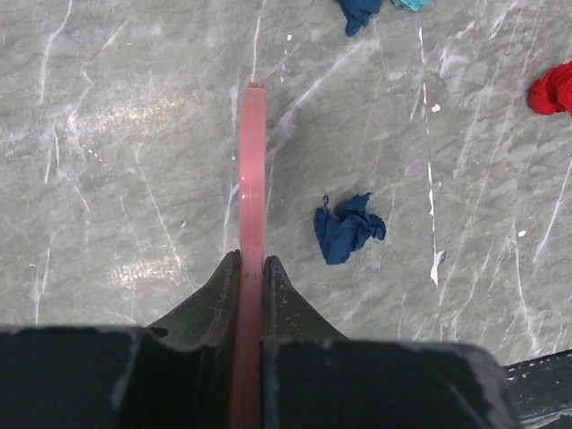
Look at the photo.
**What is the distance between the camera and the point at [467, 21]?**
Approx. 29.9 cm.

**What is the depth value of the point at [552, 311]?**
Approx. 37.6 cm.

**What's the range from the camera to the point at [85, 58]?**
Approx. 25.5 cm.

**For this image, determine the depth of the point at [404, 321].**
Approx. 34.8 cm.

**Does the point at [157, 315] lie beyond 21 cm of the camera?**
Yep.

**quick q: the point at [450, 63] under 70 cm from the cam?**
Yep.

